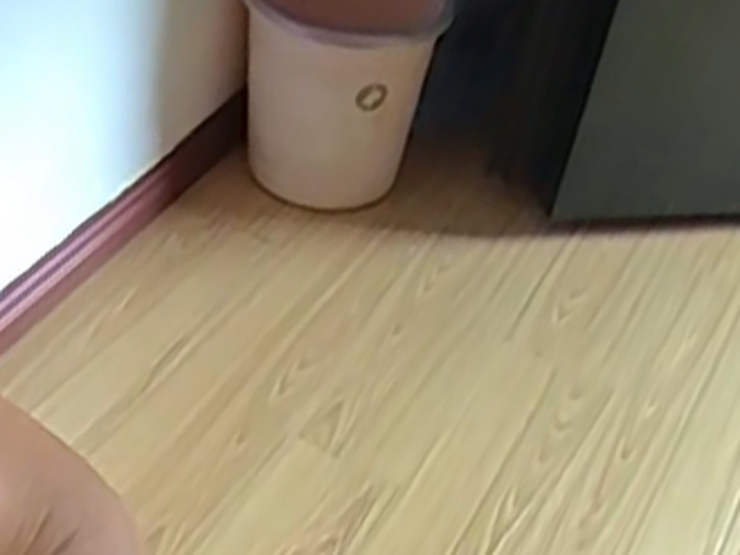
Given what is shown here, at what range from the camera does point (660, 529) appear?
1.375 m

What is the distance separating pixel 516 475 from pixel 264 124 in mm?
554

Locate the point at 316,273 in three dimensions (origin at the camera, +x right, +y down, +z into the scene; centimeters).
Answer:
(-6.4, -0.5, 161.9)

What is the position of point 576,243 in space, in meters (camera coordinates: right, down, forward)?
(0.260, -0.043, 1.743)

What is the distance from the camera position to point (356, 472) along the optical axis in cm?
140.9

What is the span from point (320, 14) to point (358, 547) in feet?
2.248

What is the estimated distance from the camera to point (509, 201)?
1.771 meters

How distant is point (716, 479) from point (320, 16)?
719 millimetres

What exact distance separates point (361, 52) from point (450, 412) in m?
0.438

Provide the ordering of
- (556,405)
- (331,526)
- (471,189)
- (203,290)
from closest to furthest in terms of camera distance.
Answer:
(331,526) < (556,405) < (203,290) < (471,189)

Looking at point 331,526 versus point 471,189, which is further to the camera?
point 471,189

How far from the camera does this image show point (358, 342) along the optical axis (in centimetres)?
152.1

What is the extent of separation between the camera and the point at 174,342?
1636mm

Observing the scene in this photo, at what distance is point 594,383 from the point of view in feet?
5.053

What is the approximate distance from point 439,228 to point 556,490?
0.491 metres

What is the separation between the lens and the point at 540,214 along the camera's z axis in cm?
174.6

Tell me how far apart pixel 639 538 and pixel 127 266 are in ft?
2.350

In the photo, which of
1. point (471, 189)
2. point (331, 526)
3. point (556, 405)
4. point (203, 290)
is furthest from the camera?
point (471, 189)

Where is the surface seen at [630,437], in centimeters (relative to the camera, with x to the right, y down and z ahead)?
(27.7, 17.0, 147.9)

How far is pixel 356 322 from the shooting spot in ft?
5.041

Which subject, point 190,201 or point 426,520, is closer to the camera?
point 426,520

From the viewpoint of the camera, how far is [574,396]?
151.5 centimetres
